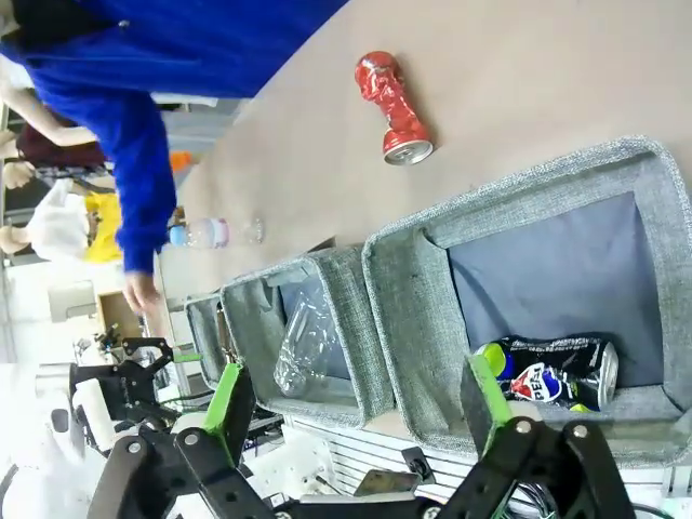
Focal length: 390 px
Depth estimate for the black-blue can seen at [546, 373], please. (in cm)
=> It's roughly 28 centimetres from the lens.
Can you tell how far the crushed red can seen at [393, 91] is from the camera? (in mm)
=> The camera is 378 millimetres from the crushed red can seen at [393, 91].
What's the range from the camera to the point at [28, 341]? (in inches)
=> Looks like 147 inches.
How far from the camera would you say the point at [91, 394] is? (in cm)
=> I'd say 34 centimetres.
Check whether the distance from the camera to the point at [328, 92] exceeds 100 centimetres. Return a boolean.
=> False
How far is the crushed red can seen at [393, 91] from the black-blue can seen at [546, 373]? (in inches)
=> I get 12 inches.
